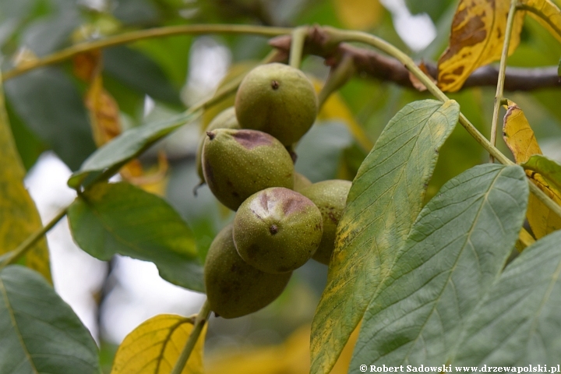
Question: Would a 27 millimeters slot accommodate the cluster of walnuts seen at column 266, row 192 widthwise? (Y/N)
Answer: N

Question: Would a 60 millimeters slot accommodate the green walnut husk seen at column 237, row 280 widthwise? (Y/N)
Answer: Y

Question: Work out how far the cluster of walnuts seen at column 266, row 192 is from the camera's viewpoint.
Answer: 433 millimeters

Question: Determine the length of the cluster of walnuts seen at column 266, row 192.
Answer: 122 millimeters

